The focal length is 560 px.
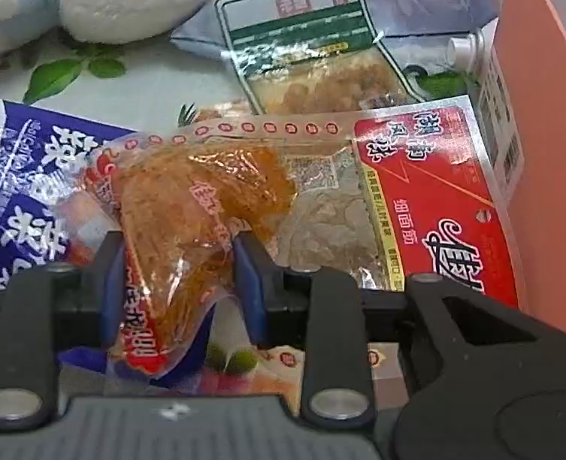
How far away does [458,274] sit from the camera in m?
0.18

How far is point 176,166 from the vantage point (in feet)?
0.51

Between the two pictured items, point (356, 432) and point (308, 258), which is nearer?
point (356, 432)

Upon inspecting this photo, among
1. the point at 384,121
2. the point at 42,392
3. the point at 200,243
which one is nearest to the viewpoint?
the point at 42,392

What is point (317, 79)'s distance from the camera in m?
0.32

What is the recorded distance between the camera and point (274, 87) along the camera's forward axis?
321 mm

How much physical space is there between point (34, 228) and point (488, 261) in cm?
15.9

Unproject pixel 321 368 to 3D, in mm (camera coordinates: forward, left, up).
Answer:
(71, -5, -18)

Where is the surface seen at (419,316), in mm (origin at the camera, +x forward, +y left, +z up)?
(86, -22, -14)

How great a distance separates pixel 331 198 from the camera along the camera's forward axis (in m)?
0.18

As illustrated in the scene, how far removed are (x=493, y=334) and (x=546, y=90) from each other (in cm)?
14.9

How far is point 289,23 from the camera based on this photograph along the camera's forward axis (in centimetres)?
33.3

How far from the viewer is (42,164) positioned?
19.3cm

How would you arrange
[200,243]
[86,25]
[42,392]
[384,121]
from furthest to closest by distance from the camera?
1. [86,25]
2. [384,121]
3. [200,243]
4. [42,392]

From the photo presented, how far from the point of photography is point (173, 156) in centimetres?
15.7

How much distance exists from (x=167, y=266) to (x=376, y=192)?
0.08 meters

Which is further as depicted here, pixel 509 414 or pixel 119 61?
pixel 119 61

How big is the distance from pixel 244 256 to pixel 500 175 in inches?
6.97

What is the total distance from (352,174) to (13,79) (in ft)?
0.87

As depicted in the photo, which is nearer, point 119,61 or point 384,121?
point 384,121

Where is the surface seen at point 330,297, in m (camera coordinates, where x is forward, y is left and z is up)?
(0.091, -0.008, -0.011)

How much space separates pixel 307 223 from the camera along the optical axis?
0.17 metres
